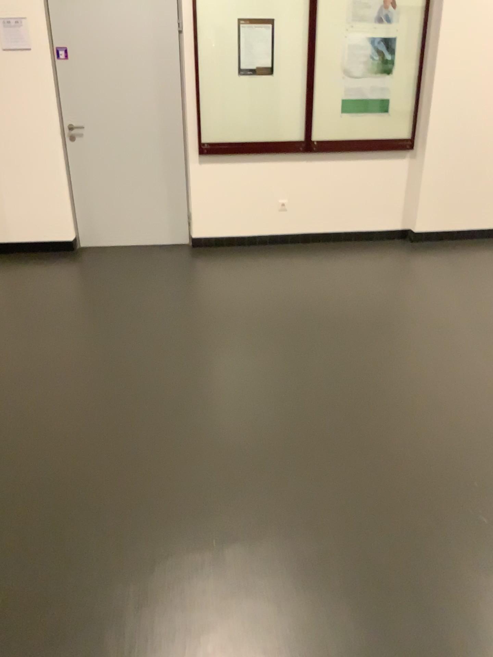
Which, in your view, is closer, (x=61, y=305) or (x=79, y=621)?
(x=79, y=621)

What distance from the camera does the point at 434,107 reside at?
4.52 m

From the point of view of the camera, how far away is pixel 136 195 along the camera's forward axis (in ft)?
15.8

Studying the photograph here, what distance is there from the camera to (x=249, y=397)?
2592 mm

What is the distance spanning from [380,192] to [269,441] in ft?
10.7

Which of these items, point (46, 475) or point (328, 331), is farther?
point (328, 331)

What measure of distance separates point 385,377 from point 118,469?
4.52 ft

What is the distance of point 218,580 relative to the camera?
1658 mm

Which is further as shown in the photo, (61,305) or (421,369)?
(61,305)

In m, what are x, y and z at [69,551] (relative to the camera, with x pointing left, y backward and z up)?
(0.56, -1.76, -0.74)

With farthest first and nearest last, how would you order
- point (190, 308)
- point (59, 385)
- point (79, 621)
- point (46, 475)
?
point (190, 308)
point (59, 385)
point (46, 475)
point (79, 621)

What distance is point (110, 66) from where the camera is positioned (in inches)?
172

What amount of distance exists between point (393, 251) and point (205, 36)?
2.27 m

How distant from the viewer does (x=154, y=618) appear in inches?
60.8

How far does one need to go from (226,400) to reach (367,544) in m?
0.99

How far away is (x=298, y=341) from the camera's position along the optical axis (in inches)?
123

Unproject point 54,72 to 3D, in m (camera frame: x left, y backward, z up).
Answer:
(1.49, -4.27, 1.94)

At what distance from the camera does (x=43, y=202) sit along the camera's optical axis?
4.65 metres

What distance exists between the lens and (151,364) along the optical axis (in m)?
2.88

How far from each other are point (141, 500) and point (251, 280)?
7.53 ft

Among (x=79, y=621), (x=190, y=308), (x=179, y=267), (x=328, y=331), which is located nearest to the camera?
(x=79, y=621)

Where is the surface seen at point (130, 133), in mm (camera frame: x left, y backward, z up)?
(956, -4598, 1570)

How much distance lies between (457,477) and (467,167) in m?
3.53
